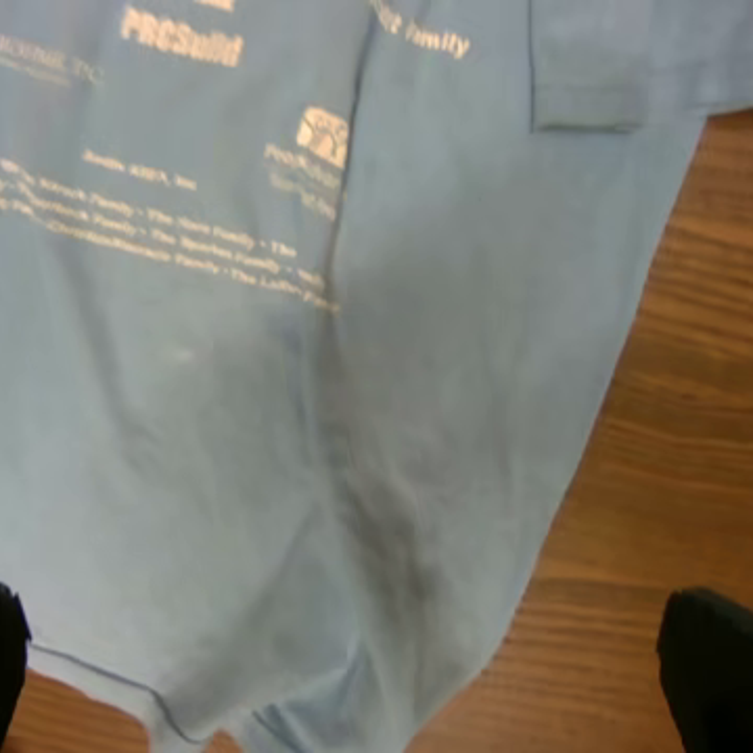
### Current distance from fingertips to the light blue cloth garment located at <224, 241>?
Approx. 24.6 cm.

